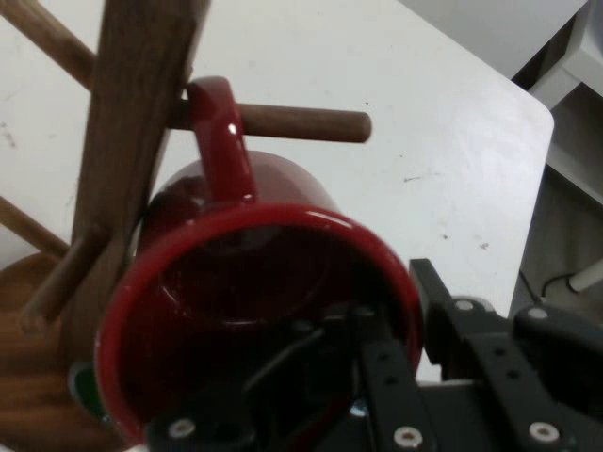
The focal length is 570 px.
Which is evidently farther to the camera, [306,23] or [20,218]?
[306,23]

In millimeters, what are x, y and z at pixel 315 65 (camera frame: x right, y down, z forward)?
(14, -171, 610)

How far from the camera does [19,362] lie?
334 mm

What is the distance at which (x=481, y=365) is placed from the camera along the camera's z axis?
0.116 metres

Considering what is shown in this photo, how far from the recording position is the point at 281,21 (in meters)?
0.622

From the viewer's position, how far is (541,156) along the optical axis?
0.698 m

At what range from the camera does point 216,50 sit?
0.561 metres

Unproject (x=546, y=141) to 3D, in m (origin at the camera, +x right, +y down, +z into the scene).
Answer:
(0.306, -0.105, 0.719)

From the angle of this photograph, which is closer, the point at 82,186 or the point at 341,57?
the point at 82,186

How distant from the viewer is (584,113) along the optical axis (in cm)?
151.3

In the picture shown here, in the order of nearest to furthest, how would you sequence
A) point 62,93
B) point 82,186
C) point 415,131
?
point 82,186, point 62,93, point 415,131

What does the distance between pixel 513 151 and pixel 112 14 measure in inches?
24.25

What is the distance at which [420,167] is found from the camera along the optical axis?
0.601m

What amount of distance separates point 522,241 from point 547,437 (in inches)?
21.67

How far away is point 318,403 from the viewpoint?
0.143 m

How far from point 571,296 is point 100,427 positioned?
130.5 cm

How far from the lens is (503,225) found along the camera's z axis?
608 millimetres

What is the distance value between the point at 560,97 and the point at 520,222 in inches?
24.72

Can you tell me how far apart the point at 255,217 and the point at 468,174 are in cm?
52.2

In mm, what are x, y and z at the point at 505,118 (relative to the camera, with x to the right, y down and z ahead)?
(251, -132, 707)

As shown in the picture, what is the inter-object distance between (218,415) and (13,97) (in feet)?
1.345

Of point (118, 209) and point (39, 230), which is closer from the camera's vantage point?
point (118, 209)

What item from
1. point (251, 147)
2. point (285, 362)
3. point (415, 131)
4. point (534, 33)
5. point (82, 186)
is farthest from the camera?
point (534, 33)
